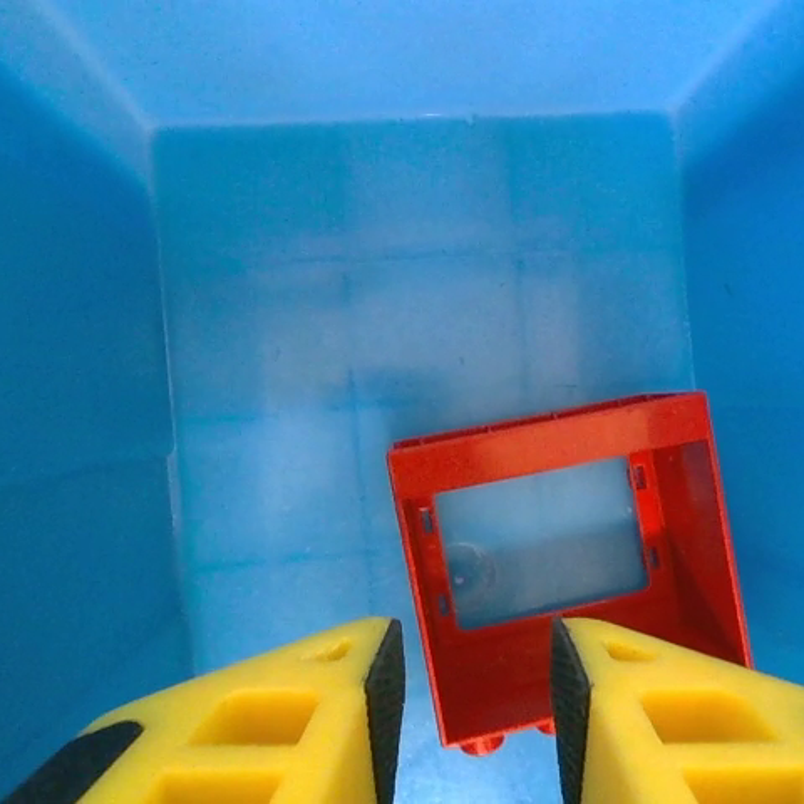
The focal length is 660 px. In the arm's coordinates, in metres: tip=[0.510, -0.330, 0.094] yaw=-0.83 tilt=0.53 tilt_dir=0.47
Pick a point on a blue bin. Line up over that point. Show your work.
Blue bin: at (283, 238)
Going straight down, the gripper lands at: (436, 573)
Offset right in the picture ≈ -0.035 m
Offset up in the picture ≈ 0.076 m
Picture right, in the arm's axes = (cos(yaw), sin(yaw)) = (cos(-0.83), sin(-0.83)) = (0.675, -0.738)
Picture up, in the arm's axes = (-sin(yaw), cos(yaw)) = (0.738, 0.675)
Move = offset right × picture right + offset up × picture up = -0.035 × (0.675, -0.738) + 0.076 × (0.738, 0.675) = (0.032, 0.077) m
Target = tip + move = (0.510, -0.330) + (0.032, 0.077) = (0.542, -0.253) m
Length of the move = √(0.032² + 0.077²) = 0.083 m
Lined up before the move (within 0.02 m)? 0.083 ≥ 0.02, so no
